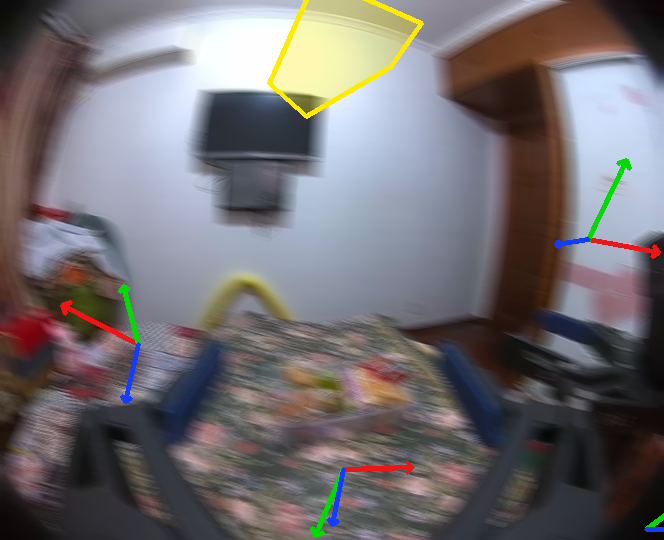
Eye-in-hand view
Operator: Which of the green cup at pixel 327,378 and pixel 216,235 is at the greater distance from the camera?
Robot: Probably pixel 216,235.
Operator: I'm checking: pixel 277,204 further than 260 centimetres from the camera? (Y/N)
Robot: N.
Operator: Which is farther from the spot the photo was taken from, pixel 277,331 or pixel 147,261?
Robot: My answer is pixel 147,261.
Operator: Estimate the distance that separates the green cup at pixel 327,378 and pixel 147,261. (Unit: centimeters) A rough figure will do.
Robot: My estimate is 148 centimetres.
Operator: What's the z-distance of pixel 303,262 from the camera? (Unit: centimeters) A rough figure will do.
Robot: I'd say 163 centimetres.
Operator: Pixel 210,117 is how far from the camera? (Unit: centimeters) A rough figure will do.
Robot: Looks like 118 centimetres.
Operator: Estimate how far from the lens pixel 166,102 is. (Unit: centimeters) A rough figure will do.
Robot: Its depth is about 112 centimetres.
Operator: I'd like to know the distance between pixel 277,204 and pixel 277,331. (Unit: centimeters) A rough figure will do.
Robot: Straight line: 84 centimetres.
